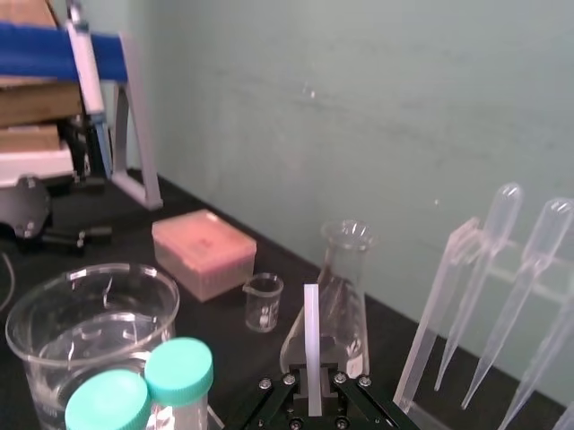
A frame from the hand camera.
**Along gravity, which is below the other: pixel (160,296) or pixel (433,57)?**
Pixel (160,296)

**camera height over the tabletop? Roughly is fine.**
Approx. 11 inches

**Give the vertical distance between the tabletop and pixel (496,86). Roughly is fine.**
Approx. 10 inches

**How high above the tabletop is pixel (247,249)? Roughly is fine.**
Approx. 2 inches

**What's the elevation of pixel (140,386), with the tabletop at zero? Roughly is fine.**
Approx. 5 inches

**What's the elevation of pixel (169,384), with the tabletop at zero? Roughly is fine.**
Approx. 5 inches

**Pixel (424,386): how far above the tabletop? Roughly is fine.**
Approx. 0 inches

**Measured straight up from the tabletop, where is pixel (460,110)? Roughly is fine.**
Approx. 9 inches

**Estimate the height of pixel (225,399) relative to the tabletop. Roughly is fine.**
Approx. 0 inches

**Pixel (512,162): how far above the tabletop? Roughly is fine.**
Approx. 6 inches

